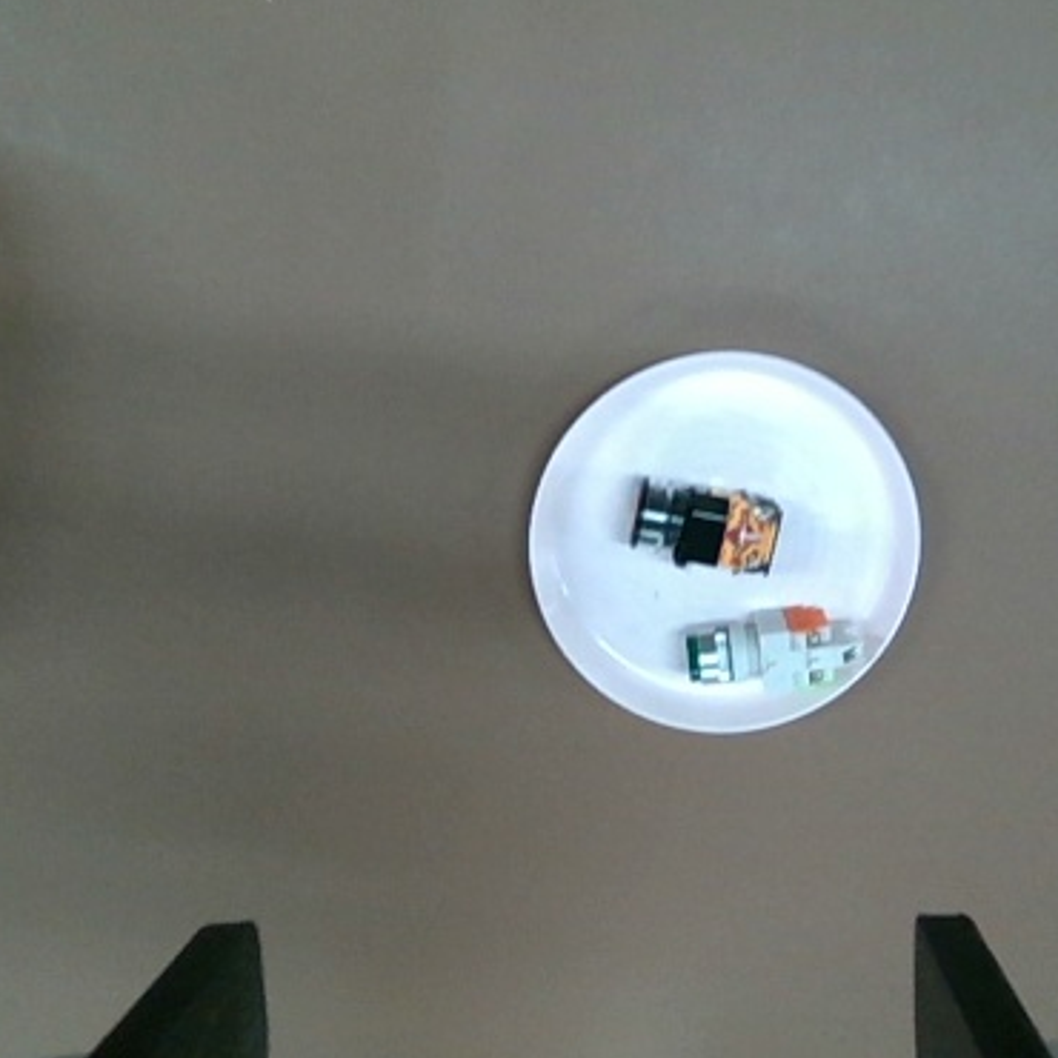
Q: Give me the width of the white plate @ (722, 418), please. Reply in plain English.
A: Edge to edge, the white plate @ (722, 418) spans 18.6 cm.
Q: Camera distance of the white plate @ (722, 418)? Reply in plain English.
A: The white plate @ (722, 418) is at a depth of 52.1 cm.
